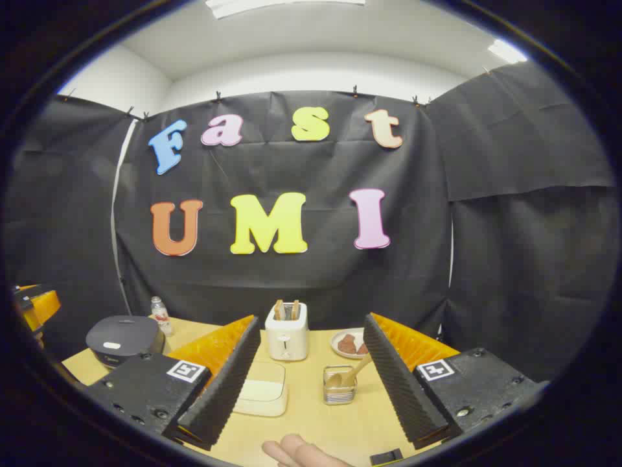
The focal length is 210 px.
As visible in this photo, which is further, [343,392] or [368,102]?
[368,102]

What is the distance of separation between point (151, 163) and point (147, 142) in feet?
0.68

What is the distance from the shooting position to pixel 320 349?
0.64 m

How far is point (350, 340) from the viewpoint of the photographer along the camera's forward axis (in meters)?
0.68

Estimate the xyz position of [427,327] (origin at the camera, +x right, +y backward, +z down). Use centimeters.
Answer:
(65.9, -91.5, 59.6)

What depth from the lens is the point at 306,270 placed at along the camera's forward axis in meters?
0.92

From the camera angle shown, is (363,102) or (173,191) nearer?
(173,191)

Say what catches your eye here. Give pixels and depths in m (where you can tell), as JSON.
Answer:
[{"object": "small bottle", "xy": [159, 314], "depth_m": 0.587}, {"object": "plate", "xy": [334, 343], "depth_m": 0.673}, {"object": "chopstick holder", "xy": [338, 387], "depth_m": 0.350}, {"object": "tabletop", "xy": [312, 421]}, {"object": "shallow white rice container", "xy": [262, 397]}]

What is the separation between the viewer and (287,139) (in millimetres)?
978

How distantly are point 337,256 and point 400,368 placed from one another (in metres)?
0.86

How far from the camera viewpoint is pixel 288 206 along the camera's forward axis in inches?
37.77

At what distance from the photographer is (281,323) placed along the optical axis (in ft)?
1.91

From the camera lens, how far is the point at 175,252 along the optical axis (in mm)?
859

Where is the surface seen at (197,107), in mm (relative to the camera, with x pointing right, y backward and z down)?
(-695, -899, -891)

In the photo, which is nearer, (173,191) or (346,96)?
(173,191)

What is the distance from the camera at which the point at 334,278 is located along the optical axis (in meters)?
0.92

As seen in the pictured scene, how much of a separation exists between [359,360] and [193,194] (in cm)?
108.4

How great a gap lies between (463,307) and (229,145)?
1551 mm
